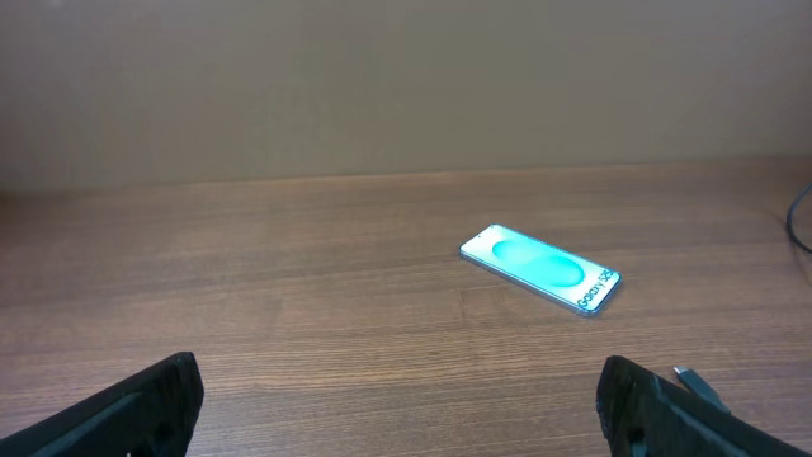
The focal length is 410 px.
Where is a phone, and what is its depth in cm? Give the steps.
Location: (556, 273)
Edges: (469, 241), (608, 296)
Apparent size = sqrt((608 - 469)^2 + (296 - 241)^2) = 149 px
Actual size: about 14.4 cm
Distance from the camera = focal length * actual size / apparent size = 410 * 14.4 / 149 = 39.6 cm
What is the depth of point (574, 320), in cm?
34.7
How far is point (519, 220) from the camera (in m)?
0.492
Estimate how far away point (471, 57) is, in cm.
54.2
